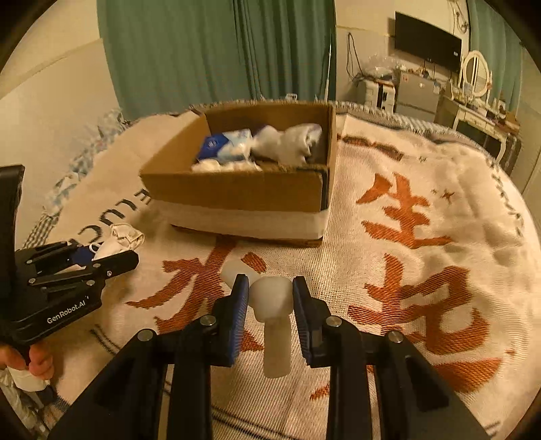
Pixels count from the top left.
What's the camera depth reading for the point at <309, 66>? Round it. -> 158 cm
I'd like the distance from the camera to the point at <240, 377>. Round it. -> 15 cm
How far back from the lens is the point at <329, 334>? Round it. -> 7 cm
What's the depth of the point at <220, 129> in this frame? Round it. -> 33 cm
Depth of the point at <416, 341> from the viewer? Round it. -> 13 cm
